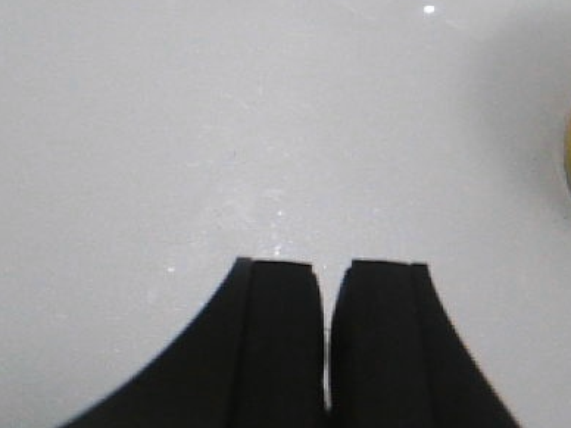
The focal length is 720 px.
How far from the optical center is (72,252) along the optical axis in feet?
1.301

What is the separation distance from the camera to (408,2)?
530mm

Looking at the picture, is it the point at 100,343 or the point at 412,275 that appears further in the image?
the point at 100,343

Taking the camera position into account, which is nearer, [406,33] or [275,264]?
[275,264]

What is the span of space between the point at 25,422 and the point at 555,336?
0.828 feet

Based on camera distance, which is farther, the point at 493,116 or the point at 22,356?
the point at 493,116

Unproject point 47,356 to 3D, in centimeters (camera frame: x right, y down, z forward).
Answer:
(-11.2, 6.7, 36.0)

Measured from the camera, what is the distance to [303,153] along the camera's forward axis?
0.438 m

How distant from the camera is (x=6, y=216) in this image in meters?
0.412

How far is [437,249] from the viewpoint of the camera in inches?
15.50

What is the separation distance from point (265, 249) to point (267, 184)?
4.5cm

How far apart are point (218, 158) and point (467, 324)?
0.572ft

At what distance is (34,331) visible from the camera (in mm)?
368

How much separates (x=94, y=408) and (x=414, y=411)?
0.034 m

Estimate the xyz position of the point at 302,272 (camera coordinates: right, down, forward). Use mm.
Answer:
(3, 9, 108)

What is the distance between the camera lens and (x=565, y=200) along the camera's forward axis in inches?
16.23

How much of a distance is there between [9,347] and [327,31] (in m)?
0.292

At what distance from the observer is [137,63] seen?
0.490 metres

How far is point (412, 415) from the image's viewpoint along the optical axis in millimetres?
82

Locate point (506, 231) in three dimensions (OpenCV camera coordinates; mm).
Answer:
(124, 10, 399)

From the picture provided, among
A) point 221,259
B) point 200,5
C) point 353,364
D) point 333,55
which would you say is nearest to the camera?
point 353,364

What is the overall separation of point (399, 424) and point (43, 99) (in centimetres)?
43.4

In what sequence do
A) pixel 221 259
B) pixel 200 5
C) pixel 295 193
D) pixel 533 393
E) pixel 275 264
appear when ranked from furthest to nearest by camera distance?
pixel 200 5 > pixel 295 193 > pixel 221 259 > pixel 533 393 > pixel 275 264
